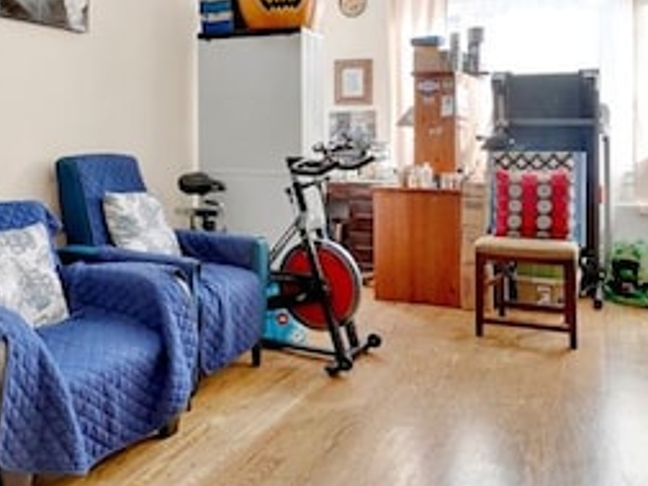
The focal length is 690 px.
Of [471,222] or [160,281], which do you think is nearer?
[160,281]

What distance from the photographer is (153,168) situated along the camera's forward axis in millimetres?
3803

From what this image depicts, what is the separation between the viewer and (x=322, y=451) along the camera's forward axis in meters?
2.55

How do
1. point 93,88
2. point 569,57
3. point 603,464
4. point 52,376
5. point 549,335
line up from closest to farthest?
point 52,376, point 603,464, point 93,88, point 549,335, point 569,57

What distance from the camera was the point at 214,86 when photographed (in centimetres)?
398

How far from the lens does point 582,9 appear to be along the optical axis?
498 centimetres

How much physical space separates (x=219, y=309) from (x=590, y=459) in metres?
1.48

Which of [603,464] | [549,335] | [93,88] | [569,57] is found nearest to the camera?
[603,464]

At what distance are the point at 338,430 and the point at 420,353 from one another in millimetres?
1003

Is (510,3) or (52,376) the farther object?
(510,3)

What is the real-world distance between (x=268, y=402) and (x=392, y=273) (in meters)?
1.90

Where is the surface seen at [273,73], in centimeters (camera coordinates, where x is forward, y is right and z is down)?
(381, -29, -98)

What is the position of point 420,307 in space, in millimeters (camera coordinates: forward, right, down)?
(4540, 598, 369)

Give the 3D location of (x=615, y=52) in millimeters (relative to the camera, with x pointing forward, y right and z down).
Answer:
(4934, 2099, -1403)

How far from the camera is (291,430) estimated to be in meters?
2.71

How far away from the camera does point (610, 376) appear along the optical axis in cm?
332

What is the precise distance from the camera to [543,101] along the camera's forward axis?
478 centimetres

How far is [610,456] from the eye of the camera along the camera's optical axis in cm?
254

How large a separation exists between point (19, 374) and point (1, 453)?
8.1 inches

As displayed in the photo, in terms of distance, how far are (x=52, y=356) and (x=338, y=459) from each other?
101 centimetres

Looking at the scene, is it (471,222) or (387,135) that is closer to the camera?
(471,222)

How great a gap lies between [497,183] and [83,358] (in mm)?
2950

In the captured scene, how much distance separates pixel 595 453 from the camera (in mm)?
2557
